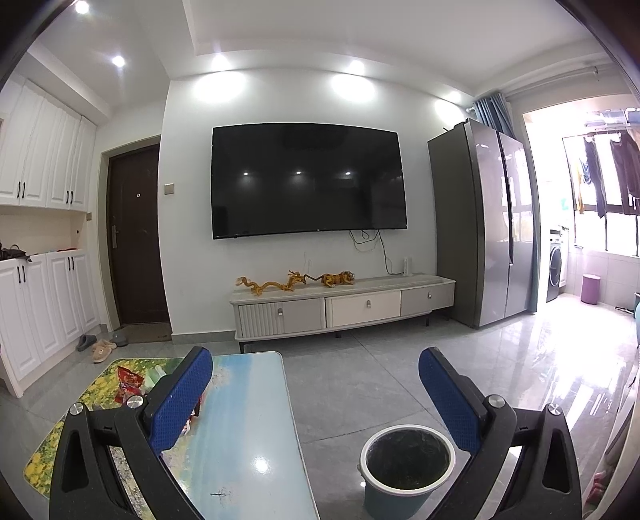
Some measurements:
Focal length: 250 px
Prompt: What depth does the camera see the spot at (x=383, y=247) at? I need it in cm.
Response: Around 205.2 cm.

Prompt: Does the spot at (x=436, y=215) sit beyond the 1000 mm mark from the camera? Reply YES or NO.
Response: YES

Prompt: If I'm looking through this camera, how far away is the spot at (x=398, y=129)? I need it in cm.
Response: Estimated at 192.8 cm.

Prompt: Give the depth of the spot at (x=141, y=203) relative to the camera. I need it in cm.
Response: I'd estimate 208.7 cm.

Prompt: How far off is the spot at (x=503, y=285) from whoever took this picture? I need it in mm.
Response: About 1693 mm from the camera.

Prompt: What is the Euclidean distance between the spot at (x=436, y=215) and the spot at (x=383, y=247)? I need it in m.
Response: The distance is about 0.677 m.

